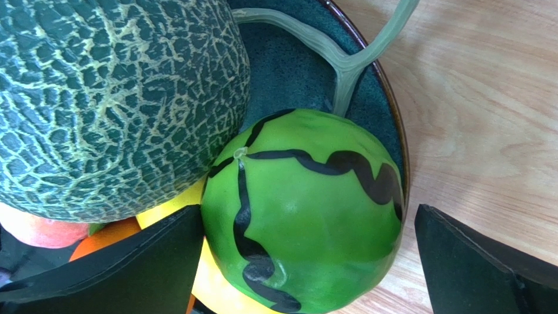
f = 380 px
1. Which of the two, point (457,173) or point (42,261), is further from the camera?
point (42,261)
2. Which of the two, point (552,160) or point (243,247), is further from the camera?
point (552,160)
3. Which of the two, point (185,60) or point (385,134), is further from the camera?
point (385,134)
4. How far is point (221,263) from me, looking through this camera, in cm? A rough figure will do.
around 13 cm
5. What is the distance between point (221,263) and point (552,160), measured point to point, in cm? A rough figure will do.
around 15 cm
6. If you stretched a string from point (385,134) straight to point (243,247), how long would it be, in cm? A rough figure will do.
around 8 cm
